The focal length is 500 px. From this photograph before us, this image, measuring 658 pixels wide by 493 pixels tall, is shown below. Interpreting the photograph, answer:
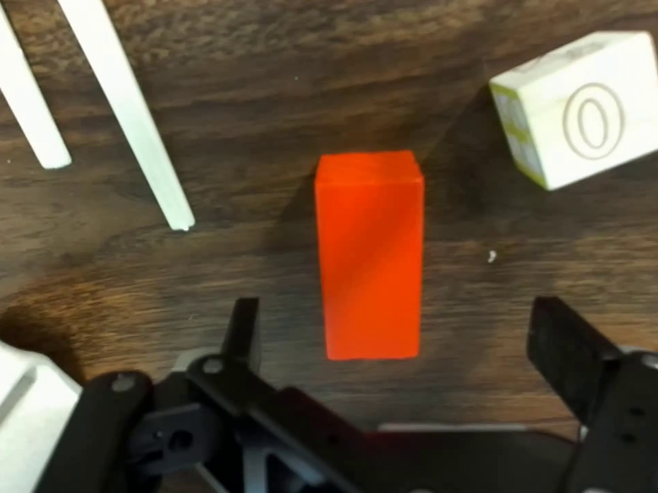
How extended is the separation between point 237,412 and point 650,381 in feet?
0.291

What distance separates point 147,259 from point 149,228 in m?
0.013

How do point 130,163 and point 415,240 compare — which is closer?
point 415,240

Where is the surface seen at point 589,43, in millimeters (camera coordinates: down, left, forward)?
(-52, -67, 133)

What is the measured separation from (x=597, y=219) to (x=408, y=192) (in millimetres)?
74

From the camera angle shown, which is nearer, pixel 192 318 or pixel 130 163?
pixel 130 163

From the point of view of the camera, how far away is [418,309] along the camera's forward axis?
14.6cm

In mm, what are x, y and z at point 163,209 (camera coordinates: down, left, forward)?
(-13, 57, 169)

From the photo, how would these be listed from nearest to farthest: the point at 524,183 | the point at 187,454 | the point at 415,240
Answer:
1. the point at 187,454
2. the point at 415,240
3. the point at 524,183

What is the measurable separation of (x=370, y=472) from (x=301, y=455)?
0.012 metres

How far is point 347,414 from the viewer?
0.208 m

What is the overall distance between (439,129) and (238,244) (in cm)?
7.7

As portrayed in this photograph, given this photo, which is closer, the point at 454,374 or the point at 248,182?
the point at 248,182

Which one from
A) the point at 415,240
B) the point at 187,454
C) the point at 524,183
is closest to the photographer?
the point at 187,454

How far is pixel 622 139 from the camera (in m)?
0.128

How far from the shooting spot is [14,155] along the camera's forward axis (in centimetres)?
16.4

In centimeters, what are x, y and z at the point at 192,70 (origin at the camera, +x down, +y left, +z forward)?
(-5.3, 4.1, 15.1)

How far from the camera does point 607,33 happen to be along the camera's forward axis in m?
0.136

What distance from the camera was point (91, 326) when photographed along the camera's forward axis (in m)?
0.194

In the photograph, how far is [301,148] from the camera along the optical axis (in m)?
0.160

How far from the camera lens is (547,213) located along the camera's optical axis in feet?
0.545

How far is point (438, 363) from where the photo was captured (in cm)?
19.5

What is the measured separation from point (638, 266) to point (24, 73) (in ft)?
0.680
